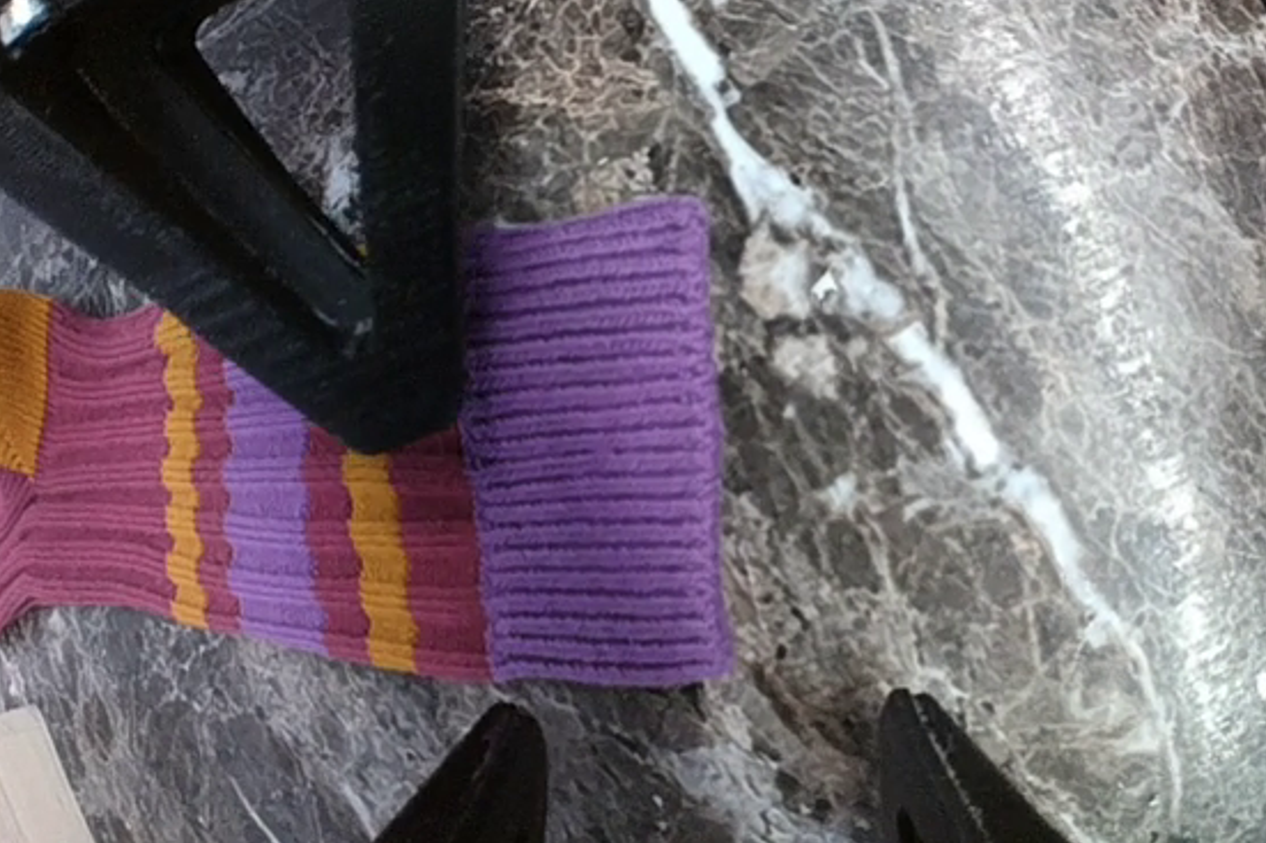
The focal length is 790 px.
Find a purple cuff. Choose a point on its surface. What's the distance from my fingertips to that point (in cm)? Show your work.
Where the fingertips would meet: at (714, 737), depth ≈ 9.2 cm
Purple cuff: at (589, 419), depth ≈ 11.4 cm
Forward = object depth - fingertip depth = 11.4 - 9.2 = 2.2 cm
Right of the fingertips ≈ -1.8 cm
Down from the fingertips ≈ -4.0 cm
Total distance = √(forward² + right² + down²) = √(2.2² + (-1.8)² + (-4.0)²) = 4.9 cm
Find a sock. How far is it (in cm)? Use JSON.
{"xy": [538, 540], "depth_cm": 11.5}
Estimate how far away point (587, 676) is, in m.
0.111
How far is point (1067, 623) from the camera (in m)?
0.103
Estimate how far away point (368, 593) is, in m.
0.122
